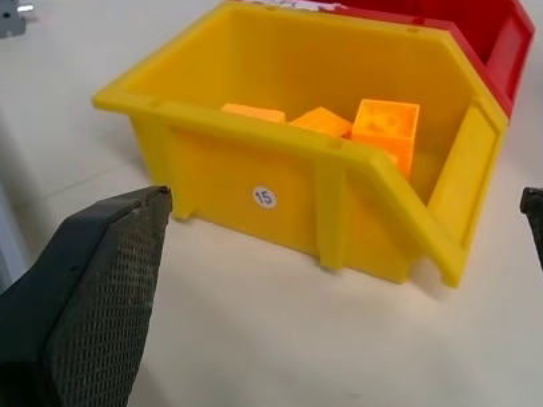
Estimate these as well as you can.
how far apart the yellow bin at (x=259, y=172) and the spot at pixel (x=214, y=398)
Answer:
3.7 inches or so.
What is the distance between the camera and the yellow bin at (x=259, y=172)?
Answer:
Somewhere near 9.3 inches.
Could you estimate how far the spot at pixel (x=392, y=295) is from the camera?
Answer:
Somewhere near 9.2 inches.
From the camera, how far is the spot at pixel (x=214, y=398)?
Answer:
Approximately 8.3 inches.
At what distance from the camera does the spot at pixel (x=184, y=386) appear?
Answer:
Roughly 8.5 inches.
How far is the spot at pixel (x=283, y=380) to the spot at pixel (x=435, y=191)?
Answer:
I'd say 3.9 inches.
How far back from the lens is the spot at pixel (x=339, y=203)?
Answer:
Maybe 8.5 inches.
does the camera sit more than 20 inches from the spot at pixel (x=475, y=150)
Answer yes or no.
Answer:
No
